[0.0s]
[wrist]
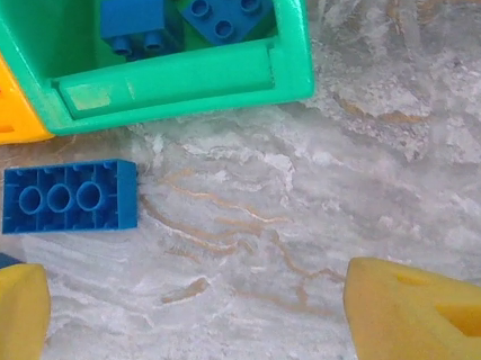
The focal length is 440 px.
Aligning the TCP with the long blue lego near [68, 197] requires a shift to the left.
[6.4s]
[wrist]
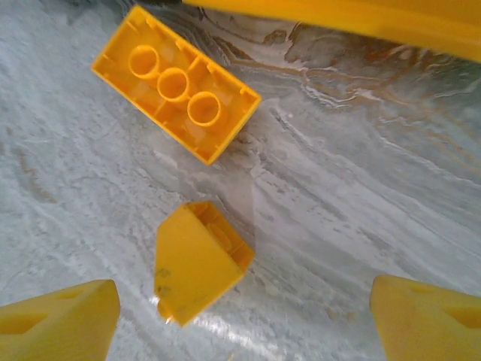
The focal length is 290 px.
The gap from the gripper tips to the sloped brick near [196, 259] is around 19 millimeters.
